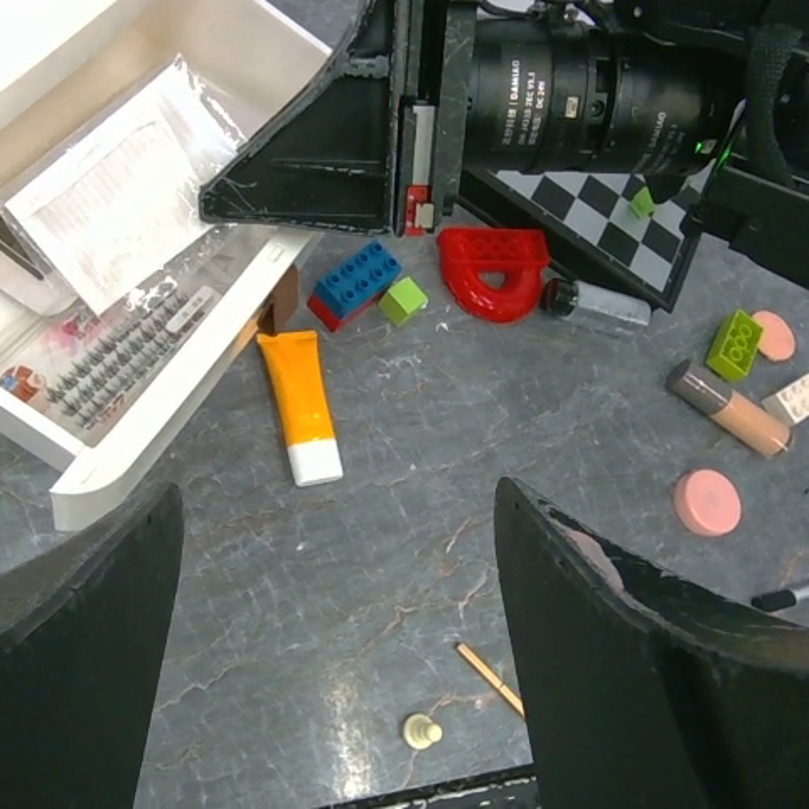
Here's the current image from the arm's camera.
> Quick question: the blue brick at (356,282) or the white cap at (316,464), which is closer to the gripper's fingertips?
the white cap
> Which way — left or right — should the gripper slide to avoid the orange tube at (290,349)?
right
